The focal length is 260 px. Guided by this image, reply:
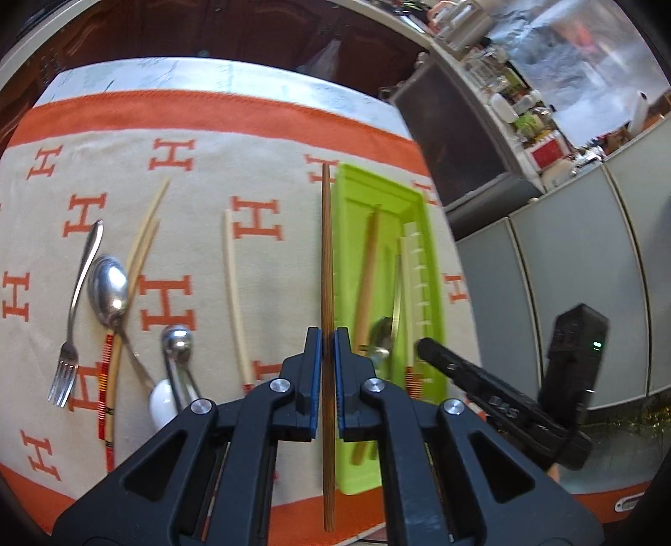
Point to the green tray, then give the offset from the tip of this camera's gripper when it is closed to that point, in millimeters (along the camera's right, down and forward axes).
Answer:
(432, 269), offset (111, -29, 130)

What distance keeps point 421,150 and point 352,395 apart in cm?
90.0

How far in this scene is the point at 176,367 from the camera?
159 mm

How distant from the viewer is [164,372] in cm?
15.6

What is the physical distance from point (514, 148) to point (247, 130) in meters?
0.676

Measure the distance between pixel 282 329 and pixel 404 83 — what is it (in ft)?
3.434

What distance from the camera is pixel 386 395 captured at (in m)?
0.074

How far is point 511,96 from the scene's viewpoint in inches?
24.67

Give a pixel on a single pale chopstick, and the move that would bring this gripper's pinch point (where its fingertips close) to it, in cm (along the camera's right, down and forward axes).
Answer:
(234, 294), offset (-7.7, -0.9, 7.0)

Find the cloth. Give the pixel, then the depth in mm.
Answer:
[269, 261], 226 mm

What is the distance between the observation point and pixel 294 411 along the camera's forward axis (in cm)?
7.2

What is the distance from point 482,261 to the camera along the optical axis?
0.634 m

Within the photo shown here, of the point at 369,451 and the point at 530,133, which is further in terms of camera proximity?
the point at 530,133

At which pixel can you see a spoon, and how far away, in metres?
(108, 290), 0.145 metres

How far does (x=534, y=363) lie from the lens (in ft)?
1.526

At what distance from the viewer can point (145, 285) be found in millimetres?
169

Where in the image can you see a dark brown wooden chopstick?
[326, 269]

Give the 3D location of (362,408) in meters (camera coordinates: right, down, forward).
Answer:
(0.011, 0.047, 0.073)

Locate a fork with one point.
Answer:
(76, 303)

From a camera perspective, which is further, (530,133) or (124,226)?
(530,133)

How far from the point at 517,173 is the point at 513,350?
0.461 m

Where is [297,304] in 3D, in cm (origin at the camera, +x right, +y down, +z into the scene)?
(-2.8, 3.6, 22.5)

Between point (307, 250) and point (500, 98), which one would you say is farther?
point (500, 98)
